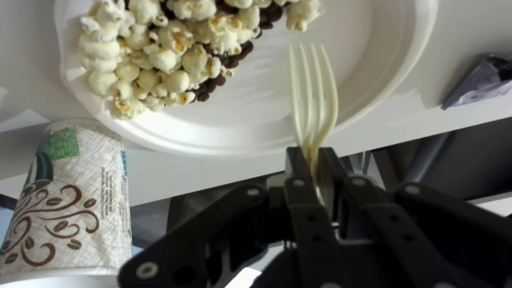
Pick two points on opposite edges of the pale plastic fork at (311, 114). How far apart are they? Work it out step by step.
Physical size ≈ 2.4 cm
Edge pixels: (292, 115), (337, 113)
Size in pixels = √((337 − 292)² + (115 − 113)²) = 45 px
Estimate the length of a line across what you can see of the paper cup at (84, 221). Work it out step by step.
Physical size ≈ 7.6 cm
Edge pixels: (20, 196), (131, 239)
Size in pixels = √((131 − 20)² + (239 − 196)²) = 119 px
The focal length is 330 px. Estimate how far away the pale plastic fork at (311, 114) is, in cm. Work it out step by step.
Depth = focal length × physical size ÷ size in pixels = 330 × 2.4 ÷ 45 = 17.6 cm
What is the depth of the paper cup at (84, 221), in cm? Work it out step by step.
Depth = focal length × physical size ÷ size in pixels = 330 × 7.6 ÷ 119 = 21.1 cm
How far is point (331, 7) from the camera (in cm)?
19.1
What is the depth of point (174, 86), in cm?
19.2
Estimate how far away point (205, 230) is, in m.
0.099
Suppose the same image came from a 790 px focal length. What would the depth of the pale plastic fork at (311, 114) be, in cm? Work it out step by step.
Depth = focal length × physical size ÷ size in pixels = 790 × 2.4 ÷ 45 = 42.1 cm
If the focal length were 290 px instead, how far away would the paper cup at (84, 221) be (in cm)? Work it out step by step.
Depth = focal length × physical size ÷ size in pixels = 290 × 7.6 ÷ 119 = 18.5 cm
